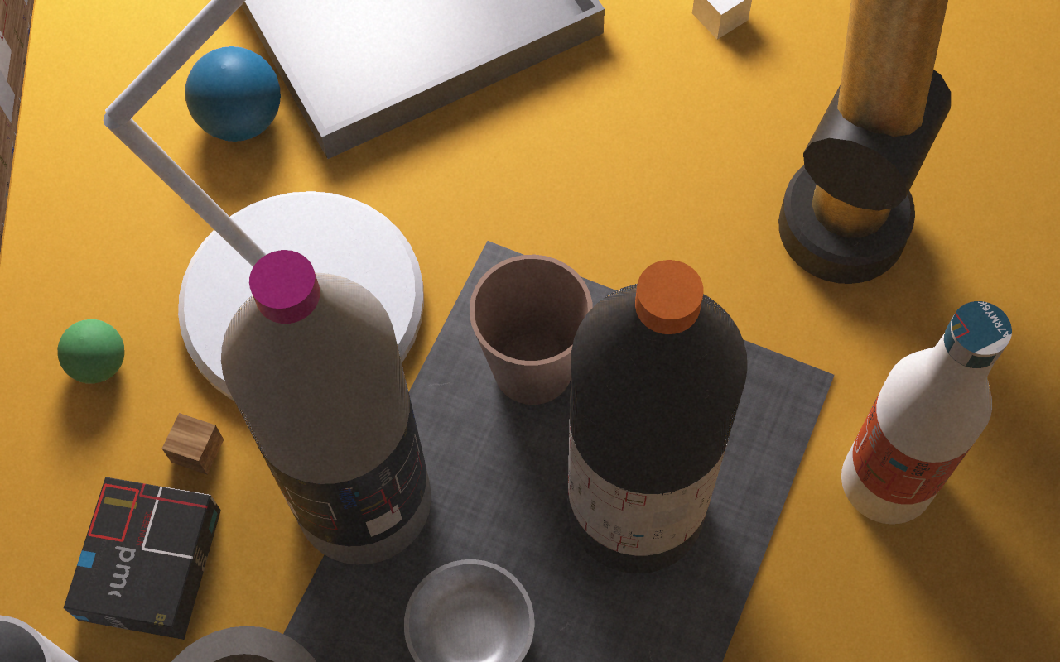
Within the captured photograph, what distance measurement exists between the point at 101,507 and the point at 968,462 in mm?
555

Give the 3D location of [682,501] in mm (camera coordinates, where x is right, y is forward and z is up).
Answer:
(84, 806, -94)

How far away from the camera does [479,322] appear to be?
92.0cm

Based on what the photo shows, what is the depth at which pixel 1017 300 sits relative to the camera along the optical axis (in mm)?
1002

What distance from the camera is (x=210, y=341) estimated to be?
0.979 m

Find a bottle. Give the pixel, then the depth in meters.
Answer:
[650,417], 0.704 meters

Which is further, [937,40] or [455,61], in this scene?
[455,61]

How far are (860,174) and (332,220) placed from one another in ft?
1.183

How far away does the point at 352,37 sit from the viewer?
3.610 feet

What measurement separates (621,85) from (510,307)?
0.730 ft

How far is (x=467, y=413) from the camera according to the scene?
97.1 cm

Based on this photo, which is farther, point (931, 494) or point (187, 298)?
point (187, 298)

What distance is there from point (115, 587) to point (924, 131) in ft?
1.852

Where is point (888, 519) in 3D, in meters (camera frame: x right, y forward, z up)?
(0.227, 0.928, -0.119)

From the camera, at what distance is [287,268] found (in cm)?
66.8

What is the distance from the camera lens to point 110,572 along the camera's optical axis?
89.8 cm

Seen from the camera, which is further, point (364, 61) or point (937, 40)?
point (364, 61)

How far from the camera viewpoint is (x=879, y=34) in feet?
2.614
